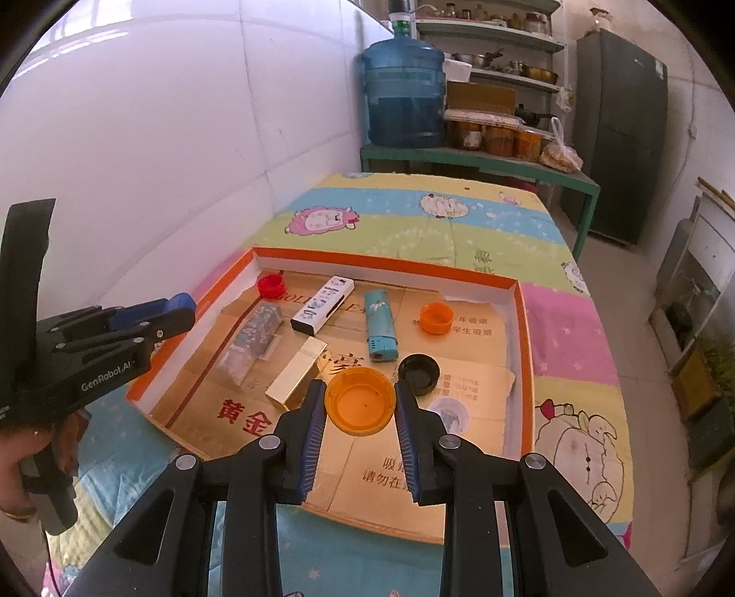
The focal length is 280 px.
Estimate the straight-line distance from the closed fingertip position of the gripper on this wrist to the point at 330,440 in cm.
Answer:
7.6

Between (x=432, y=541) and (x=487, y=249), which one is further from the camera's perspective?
(x=487, y=249)

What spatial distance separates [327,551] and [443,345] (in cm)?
18.0

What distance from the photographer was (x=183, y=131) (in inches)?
9.86

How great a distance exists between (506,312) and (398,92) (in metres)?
0.83

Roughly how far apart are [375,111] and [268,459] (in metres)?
1.00

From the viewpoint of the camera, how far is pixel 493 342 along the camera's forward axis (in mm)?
225

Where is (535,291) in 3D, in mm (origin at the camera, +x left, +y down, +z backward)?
(-197, -26, -278)

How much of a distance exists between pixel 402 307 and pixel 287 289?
0.418 feet

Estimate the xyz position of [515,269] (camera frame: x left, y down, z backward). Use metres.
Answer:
(-0.188, -0.055, -0.309)

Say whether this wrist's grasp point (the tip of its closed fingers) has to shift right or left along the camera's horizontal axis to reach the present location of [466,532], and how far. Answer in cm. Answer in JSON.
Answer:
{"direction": "right", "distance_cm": 2.0}

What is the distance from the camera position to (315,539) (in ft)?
0.43

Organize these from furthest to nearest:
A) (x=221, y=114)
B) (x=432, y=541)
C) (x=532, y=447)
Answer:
1. (x=221, y=114)
2. (x=532, y=447)
3. (x=432, y=541)

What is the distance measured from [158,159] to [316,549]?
404 mm

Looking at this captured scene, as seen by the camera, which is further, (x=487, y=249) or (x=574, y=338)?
(x=487, y=249)

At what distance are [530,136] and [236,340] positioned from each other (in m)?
0.99

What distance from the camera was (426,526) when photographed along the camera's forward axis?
0.13 meters

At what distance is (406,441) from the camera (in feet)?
0.28

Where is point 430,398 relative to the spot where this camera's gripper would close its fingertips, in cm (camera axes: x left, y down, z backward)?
(-4.9, 2.4, -6.7)

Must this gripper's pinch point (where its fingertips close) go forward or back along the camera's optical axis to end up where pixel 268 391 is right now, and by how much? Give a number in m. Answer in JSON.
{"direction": "forward", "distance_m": 0.062}

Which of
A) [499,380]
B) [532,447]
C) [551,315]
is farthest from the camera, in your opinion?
[551,315]

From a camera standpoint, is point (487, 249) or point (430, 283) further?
point (487, 249)

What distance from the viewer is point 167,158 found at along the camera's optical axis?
9.67 inches

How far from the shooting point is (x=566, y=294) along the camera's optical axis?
272 millimetres

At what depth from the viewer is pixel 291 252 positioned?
309mm

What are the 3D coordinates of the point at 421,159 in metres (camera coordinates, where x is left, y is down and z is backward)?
(-0.186, -0.487, -0.780)

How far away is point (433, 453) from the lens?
7.5cm
